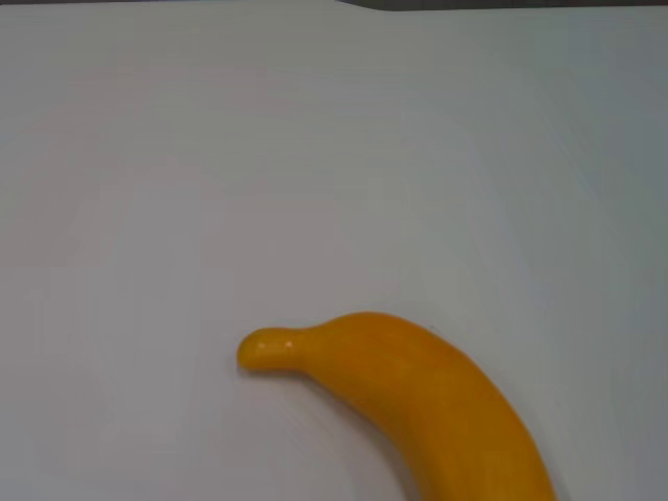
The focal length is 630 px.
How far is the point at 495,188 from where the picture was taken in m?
0.32

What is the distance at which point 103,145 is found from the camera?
1.119 ft

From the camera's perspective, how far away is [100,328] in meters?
0.25

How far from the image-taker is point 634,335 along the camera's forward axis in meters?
0.26

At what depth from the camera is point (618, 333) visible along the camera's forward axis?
25.9 cm

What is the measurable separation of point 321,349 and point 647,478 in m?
0.12

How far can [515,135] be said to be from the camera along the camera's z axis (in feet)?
1.18

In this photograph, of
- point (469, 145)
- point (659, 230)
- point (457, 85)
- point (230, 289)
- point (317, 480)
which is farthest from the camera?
point (457, 85)

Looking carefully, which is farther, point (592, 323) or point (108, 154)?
point (108, 154)

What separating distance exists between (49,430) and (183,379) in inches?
1.85

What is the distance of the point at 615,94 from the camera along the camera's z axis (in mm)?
397

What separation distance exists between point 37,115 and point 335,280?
0.676ft

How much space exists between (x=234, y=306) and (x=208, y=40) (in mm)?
239

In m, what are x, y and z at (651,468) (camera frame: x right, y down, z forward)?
(0.110, 0.073, 0.217)

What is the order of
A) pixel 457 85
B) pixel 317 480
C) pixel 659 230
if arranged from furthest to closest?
pixel 457 85, pixel 659 230, pixel 317 480

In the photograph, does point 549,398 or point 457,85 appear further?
point 457,85

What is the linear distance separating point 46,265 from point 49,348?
0.05 m

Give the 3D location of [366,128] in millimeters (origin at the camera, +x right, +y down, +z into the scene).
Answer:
(23, -71, 360)

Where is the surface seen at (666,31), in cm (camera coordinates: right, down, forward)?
(24.6, -16.1, 46.4)

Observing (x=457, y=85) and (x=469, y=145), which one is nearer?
(x=469, y=145)

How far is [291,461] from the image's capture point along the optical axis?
0.21 metres

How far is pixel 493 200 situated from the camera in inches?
12.48

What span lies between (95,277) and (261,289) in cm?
7.1
